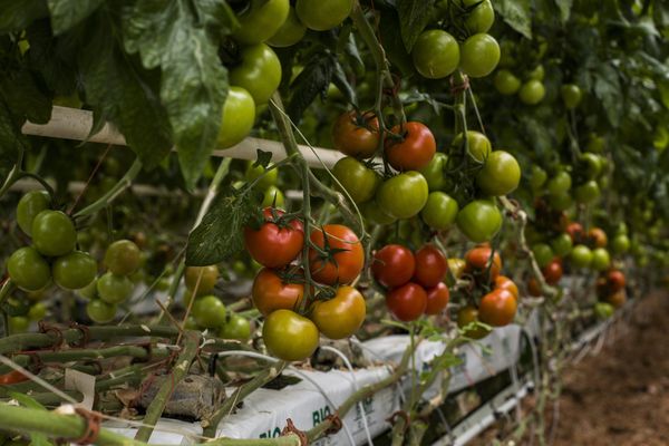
Operator: Would the cluster of red tomatoes at pixel (291, 284) go between two walls 0.3 m apart? (Y/N)
Robot: Y
Operator: Check whether the width of the ripening tomato at pixel (338, 257) is under 0.1 m. (Y/N)
Robot: Y
Operator: How wide does the red tomato at pixel (274, 240) measure? (in meters)
Robot: roughly 0.07 m
Operator: Who is nearer to the camera, the green tomato at pixel (236, 117) or the ripening tomato at pixel (338, 257)?
Robot: The green tomato, it seems.
